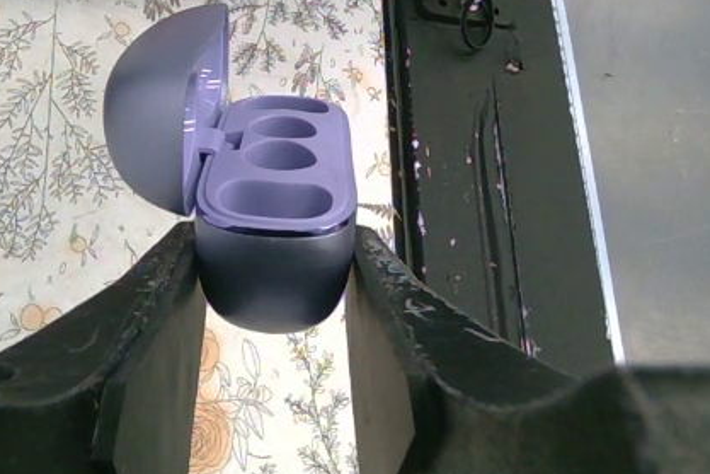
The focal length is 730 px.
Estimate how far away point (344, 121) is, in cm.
15.0
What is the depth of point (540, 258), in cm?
44.7
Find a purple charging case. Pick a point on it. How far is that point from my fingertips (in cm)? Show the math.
Where the fingertips would meet: pixel (273, 241), depth ≈ 14.9 cm
Purple charging case: pixel (242, 162), depth ≈ 12.7 cm
Forward = object depth - fingertip depth = 12.7 - 14.9 = -2.2 cm
Right of the fingertips ≈ -0.5 cm
Down from the fingertips ≈ -1.6 cm
Total distance = √(forward² + right² + down²) = √((-2.2)² + (-0.5)² + (-1.6)²) = 2.8 cm
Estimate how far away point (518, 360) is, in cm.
8.0
